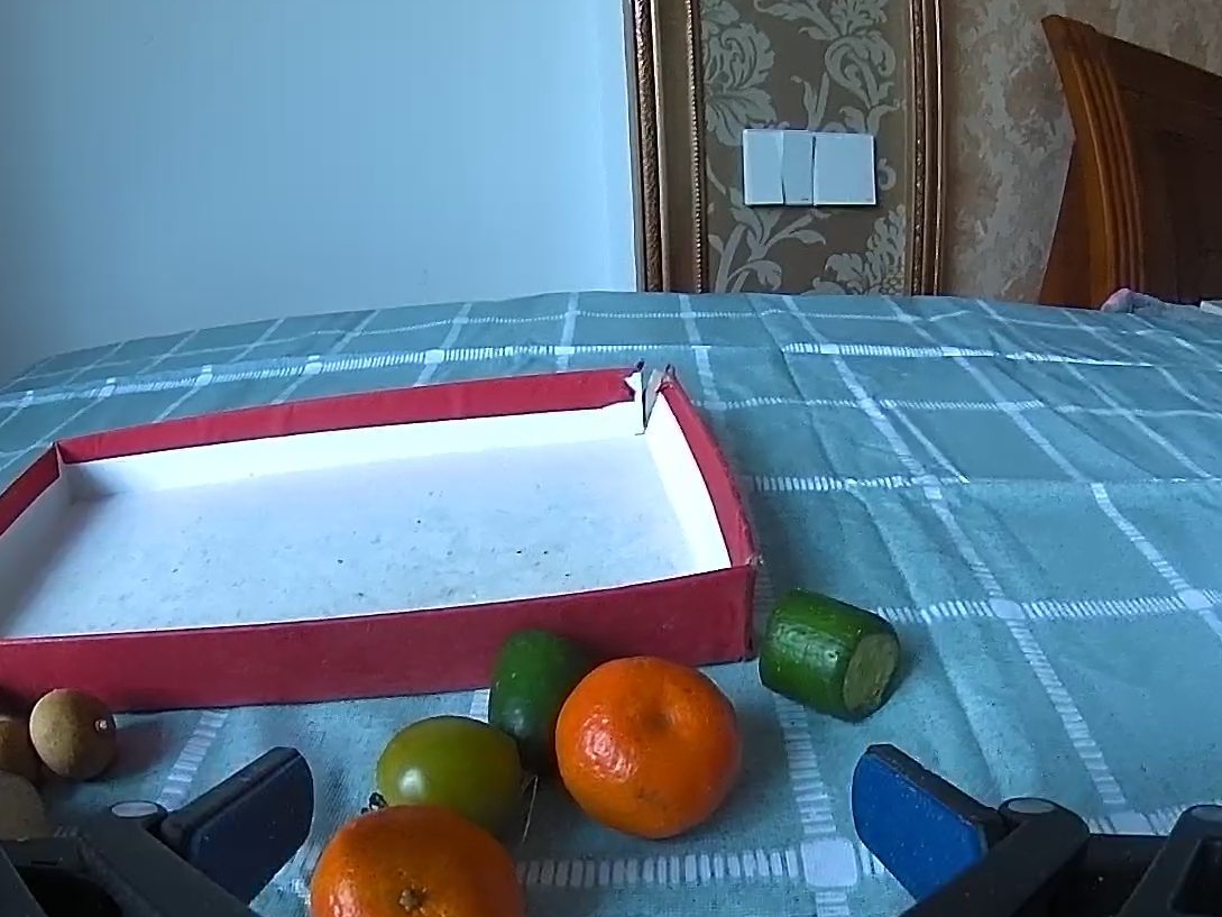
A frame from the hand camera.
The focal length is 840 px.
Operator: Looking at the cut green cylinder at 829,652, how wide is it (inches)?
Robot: 1.2 in
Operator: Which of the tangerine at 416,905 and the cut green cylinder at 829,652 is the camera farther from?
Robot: the cut green cylinder
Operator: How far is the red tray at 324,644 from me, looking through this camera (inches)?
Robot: 9.0 in
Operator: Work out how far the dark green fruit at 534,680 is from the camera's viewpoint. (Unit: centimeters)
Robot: 21.4 cm
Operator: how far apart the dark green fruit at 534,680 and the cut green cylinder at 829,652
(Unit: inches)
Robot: 3.1 in
